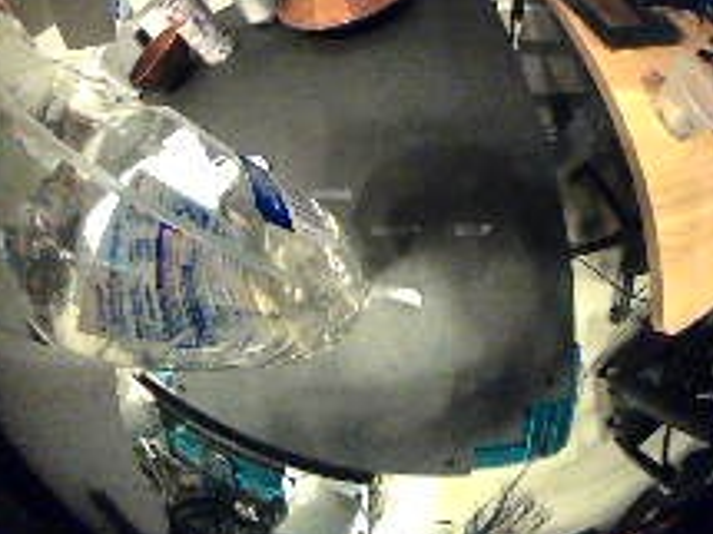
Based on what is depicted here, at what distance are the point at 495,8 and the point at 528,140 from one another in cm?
25.4

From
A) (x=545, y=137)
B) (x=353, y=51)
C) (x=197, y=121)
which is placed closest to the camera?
(x=545, y=137)

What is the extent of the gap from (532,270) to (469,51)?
0.29 metres

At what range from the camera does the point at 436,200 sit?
0.24 meters

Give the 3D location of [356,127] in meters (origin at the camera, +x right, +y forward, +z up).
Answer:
(-0.002, 0.267, 0.165)

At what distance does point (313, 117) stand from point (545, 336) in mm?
371

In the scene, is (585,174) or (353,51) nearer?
(353,51)

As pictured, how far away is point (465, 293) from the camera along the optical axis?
0.23m

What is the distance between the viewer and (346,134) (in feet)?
0.89

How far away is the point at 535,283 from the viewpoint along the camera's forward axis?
216 mm

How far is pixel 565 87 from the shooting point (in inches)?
22.43

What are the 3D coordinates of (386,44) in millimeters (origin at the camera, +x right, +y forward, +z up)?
(39, 257, 309)

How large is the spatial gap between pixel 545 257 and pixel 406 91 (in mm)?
251

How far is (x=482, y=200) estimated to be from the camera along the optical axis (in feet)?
0.75

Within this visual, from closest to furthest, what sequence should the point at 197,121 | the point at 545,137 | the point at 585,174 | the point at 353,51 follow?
the point at 545,137, the point at 353,51, the point at 197,121, the point at 585,174

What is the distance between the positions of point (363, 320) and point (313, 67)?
352 mm

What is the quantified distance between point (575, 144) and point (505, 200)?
428mm

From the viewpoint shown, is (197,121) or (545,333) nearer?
(545,333)

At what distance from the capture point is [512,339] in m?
0.22

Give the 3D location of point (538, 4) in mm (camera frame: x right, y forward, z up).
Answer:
(507, 300, 653)

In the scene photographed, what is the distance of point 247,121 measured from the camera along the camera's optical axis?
0.32 metres

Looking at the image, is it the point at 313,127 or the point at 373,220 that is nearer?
the point at 373,220

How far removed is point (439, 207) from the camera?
24.1cm
